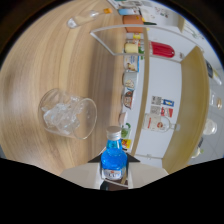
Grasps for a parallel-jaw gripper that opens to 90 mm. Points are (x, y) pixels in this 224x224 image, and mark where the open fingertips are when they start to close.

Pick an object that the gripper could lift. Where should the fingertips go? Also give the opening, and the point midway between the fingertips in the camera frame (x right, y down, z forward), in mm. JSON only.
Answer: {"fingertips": [[62, 141], [76, 87]], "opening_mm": 90, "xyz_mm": [-68, 3, 124]}

